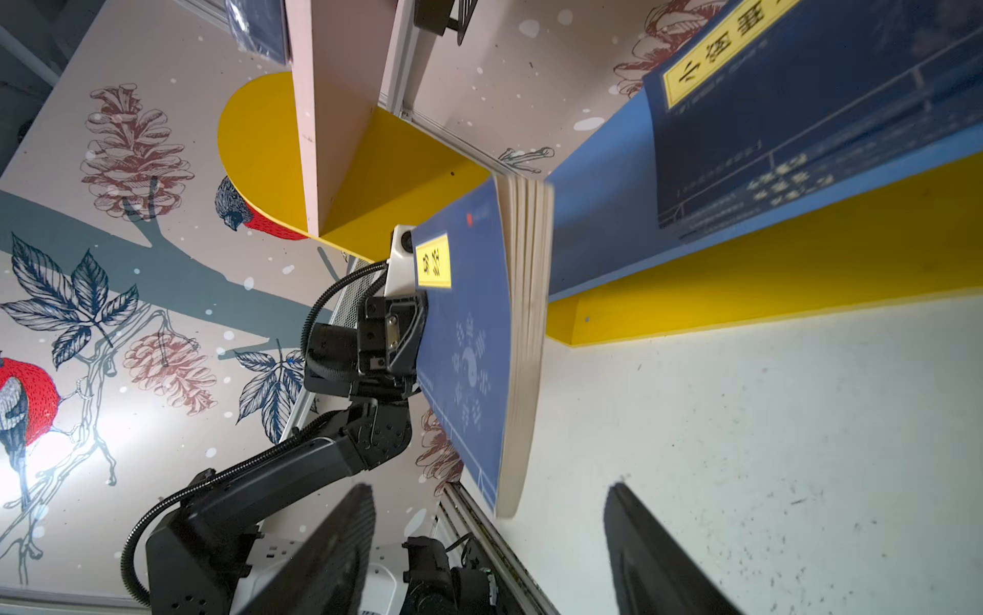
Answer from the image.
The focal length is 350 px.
Query: Is the yellow label near (435, 250) at a distance of less than 300 mm from the tips of the gripper fingers?
Result: Yes
Query: Given the gripper's current pointing direction, how far ahead of the fingertips is the book near (483, 246)? In mm, please.
Result: 83
Query: Is the closest approach of the TCP's axis to the book near (483, 246) within 28 mm?
Result: No
